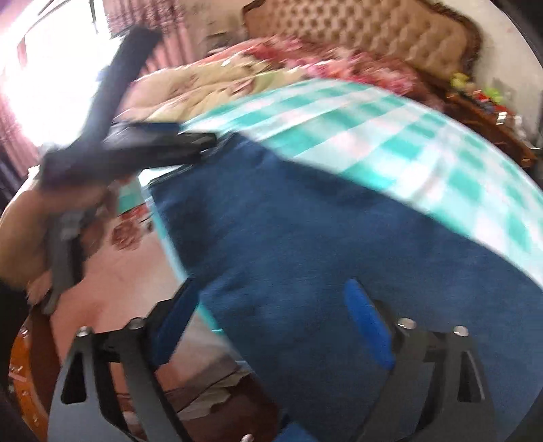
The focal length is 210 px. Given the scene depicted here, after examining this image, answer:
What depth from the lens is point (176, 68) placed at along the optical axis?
531 millimetres

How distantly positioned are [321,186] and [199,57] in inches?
101.02

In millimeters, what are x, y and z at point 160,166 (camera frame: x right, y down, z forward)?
(-78, -41, 126)

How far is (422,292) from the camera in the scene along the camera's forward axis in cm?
12.2

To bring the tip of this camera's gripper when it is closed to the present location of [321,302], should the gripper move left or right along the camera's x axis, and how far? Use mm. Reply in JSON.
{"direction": "right", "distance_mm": 32}

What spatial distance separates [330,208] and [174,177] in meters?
0.176

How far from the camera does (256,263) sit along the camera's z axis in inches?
6.43

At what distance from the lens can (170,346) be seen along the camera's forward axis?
0.232 feet

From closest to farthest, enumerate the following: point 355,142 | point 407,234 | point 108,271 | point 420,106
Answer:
point 407,234
point 355,142
point 108,271
point 420,106

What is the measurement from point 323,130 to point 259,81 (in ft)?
1.228

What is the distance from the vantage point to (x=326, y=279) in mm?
146

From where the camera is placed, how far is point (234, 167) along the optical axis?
0.754 ft

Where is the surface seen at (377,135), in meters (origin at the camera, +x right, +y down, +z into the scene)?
(0.165, -0.142, 0.279)

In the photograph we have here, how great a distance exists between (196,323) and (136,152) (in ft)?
0.811

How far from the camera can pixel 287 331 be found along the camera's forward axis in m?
0.127

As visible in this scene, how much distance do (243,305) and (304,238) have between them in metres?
0.072

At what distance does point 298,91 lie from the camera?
41.8 cm

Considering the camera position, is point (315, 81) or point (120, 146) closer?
point (120, 146)

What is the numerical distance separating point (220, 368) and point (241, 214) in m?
0.235

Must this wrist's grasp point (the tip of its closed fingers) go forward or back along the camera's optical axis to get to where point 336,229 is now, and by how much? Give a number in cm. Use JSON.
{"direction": "forward", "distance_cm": 4.1}

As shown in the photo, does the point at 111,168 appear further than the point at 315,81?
No

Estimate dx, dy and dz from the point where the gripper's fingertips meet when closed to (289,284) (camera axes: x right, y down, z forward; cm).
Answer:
(1.1, 0.6, 1.9)

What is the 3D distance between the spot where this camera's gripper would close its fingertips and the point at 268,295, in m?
0.021

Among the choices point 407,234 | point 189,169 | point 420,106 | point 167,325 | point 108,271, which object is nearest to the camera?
point 167,325

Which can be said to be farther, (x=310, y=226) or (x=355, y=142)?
(x=355, y=142)

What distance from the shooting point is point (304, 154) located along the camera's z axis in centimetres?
25.5

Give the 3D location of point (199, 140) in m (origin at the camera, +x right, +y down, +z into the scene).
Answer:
(-0.065, -0.075, 0.167)
